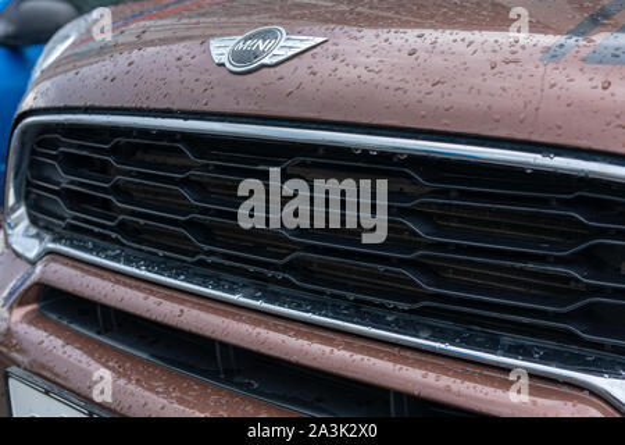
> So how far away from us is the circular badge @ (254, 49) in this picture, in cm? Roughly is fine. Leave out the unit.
92
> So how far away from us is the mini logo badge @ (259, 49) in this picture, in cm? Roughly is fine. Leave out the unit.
92
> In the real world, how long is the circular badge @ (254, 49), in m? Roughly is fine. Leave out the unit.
0.06
